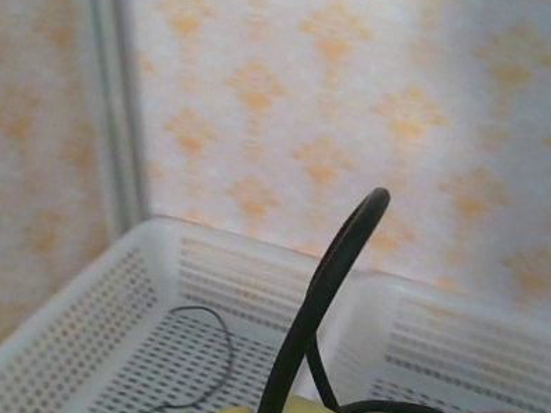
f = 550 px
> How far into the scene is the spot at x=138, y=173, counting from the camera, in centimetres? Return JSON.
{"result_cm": 61.5}
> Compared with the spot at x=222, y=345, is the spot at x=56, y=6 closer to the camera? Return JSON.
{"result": true}
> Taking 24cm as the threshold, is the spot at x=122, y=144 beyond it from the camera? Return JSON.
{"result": true}
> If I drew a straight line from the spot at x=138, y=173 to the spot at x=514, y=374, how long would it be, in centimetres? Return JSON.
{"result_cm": 44.6}
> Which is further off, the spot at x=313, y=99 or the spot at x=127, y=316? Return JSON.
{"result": "spot at x=127, y=316"}
